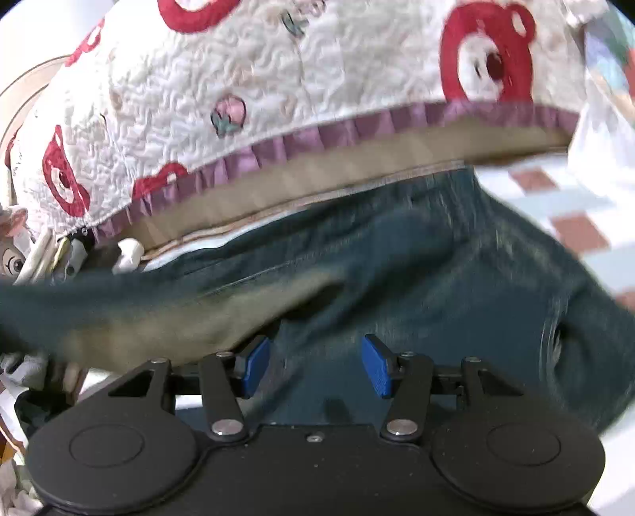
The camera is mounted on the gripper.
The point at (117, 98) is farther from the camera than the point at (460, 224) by 8 cm.
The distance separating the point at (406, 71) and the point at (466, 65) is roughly 9 cm.
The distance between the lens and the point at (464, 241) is 29 cm.
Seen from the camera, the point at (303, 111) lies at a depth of 41 cm.
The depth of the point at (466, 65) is 29 cm.
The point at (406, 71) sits 34 cm from the camera.
